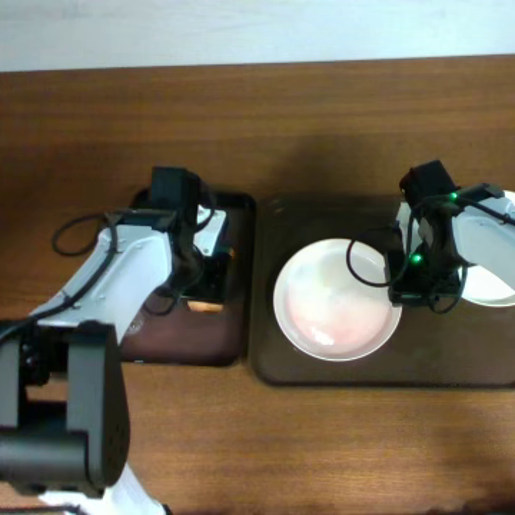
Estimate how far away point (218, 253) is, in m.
0.85
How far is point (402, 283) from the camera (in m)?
0.84
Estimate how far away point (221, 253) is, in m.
0.84
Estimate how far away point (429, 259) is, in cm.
79.7
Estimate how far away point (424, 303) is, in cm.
86.8
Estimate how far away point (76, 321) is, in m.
0.49
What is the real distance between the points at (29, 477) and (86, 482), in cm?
4.2
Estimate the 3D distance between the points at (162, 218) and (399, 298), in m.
0.33
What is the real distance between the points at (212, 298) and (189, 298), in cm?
3.2
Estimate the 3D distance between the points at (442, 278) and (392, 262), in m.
0.07
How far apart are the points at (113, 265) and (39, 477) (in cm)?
18.2
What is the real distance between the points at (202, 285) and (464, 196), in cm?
34.9
